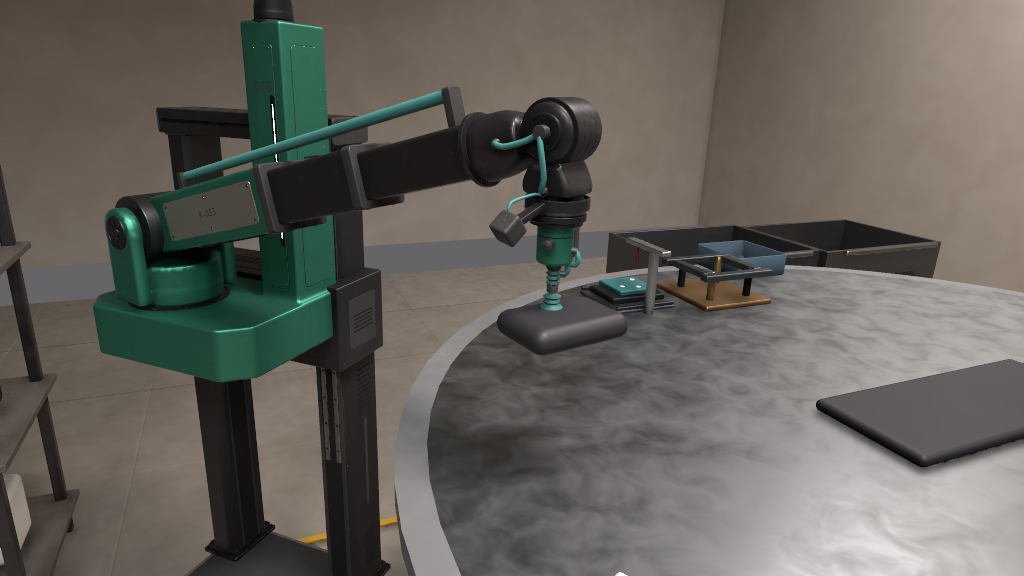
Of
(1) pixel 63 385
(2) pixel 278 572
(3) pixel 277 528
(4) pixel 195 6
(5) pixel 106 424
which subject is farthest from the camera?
(4) pixel 195 6

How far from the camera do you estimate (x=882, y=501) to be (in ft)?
2.41

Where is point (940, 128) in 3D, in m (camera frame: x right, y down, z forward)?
(2.994, -1.115, 4.494)

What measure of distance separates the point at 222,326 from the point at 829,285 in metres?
1.35

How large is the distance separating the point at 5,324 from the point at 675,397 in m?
4.06

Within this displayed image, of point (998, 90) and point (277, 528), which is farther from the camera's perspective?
point (998, 90)

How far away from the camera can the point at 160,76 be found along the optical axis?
15.151ft

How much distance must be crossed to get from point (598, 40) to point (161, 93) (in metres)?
3.64

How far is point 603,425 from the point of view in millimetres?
878

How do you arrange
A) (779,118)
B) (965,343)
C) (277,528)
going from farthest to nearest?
(779,118) → (277,528) → (965,343)

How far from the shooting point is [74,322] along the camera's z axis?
3.67 meters

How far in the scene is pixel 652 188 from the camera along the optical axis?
259.06 inches

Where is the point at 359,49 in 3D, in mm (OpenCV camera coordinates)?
(-1207, -1888, 5092)

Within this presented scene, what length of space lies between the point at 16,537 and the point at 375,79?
4314 millimetres

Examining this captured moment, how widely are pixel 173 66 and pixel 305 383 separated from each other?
2.98 m

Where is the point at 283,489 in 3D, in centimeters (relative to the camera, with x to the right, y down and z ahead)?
(-80.0, 70.6, 225.2)

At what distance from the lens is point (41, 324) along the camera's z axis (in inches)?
142.53

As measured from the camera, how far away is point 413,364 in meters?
3.28

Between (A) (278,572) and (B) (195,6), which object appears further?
(B) (195,6)

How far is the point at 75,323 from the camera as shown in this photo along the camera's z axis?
3652 millimetres

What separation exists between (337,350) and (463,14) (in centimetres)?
475.1

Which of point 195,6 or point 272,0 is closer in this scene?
point 272,0

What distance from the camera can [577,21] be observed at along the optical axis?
18.833 feet
